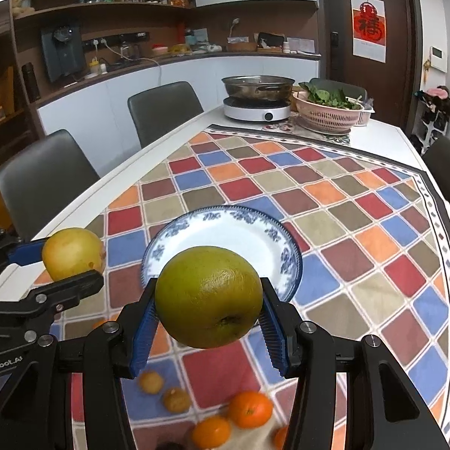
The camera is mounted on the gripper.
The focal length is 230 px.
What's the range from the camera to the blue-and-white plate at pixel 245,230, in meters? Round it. around 0.35 meters
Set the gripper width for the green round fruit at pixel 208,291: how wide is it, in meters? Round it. around 0.05 meters
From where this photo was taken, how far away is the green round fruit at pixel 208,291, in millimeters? around 84 millimeters
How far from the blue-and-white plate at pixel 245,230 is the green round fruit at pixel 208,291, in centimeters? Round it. around 27 centimeters
